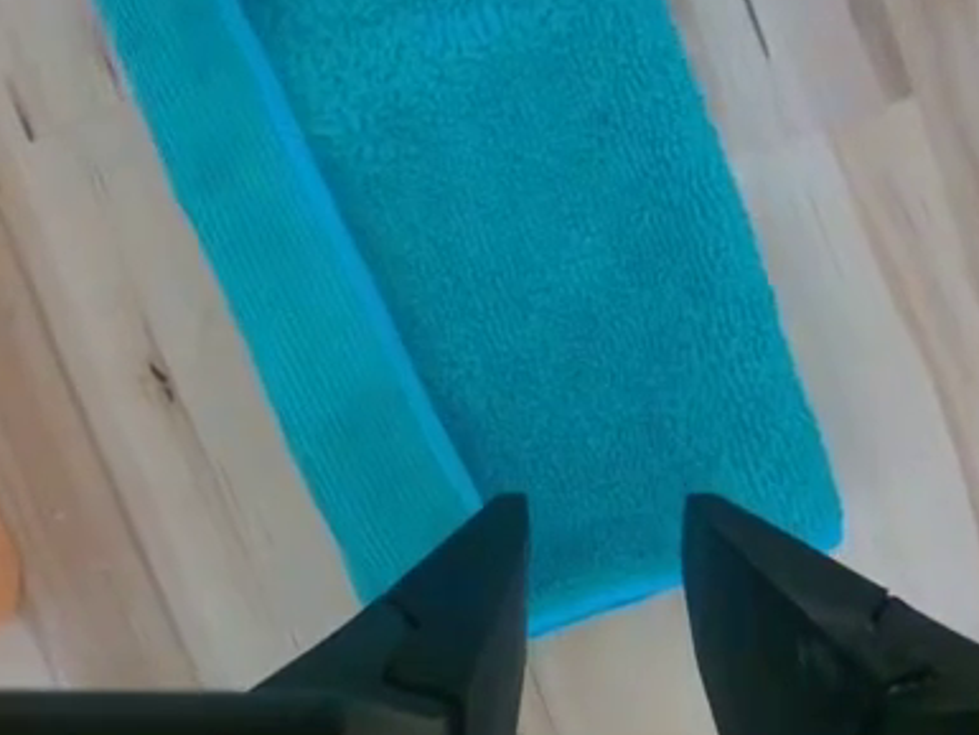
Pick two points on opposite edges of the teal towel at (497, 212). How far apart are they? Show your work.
Actual size ≈ 12.6 cm
Endpoints: (238, 311), (711, 131)
Apparent size = √((711 - 238)² + (311 - 131)²) = 506 px
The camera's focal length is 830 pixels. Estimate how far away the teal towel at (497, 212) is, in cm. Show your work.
Depth = focal length × actual size / apparent size = 830 × 12.6 / 506 = 20.7 cm
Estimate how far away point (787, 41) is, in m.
0.201
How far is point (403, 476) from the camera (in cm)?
20.9
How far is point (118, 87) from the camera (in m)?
0.210
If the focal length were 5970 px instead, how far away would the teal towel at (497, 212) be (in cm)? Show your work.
Depth = focal length × actual size / apparent size = 5970 × 12.6 / 506 = 148.7 cm
